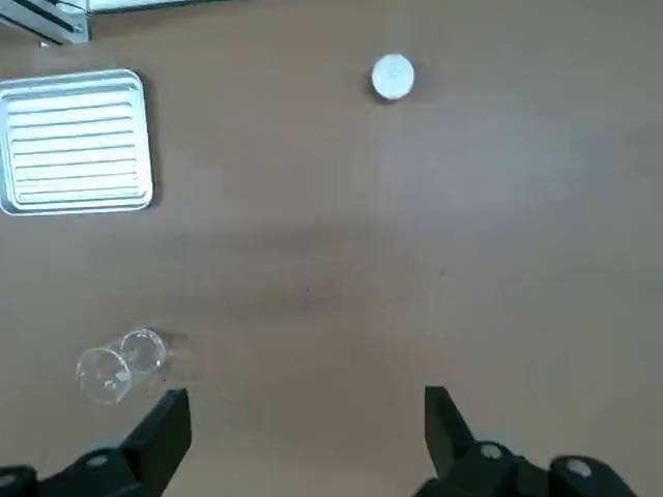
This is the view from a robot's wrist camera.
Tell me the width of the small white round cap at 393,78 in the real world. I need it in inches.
2.1 inches

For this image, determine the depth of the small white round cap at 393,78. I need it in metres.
0.492 metres

